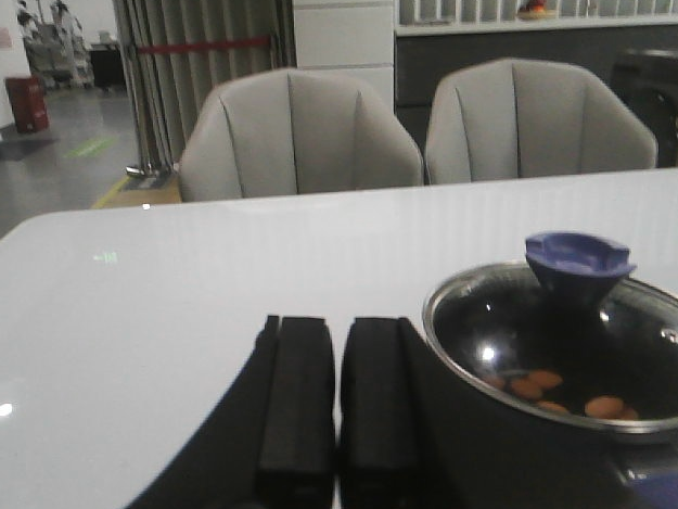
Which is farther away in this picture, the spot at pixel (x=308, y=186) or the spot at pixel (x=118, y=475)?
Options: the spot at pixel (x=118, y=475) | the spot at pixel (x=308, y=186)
the spot at pixel (x=308, y=186)
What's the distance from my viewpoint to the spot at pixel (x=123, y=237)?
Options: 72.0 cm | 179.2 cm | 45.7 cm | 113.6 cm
72.0 cm
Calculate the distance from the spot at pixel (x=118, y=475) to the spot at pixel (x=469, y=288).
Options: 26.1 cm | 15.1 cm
26.1 cm
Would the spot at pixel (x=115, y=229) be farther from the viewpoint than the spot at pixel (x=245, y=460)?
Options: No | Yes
Yes
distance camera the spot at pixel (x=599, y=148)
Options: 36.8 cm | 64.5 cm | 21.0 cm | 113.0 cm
113.0 cm
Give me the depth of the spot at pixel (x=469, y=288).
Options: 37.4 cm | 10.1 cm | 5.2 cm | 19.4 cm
37.4 cm
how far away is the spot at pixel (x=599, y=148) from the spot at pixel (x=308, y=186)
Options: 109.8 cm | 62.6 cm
62.6 cm
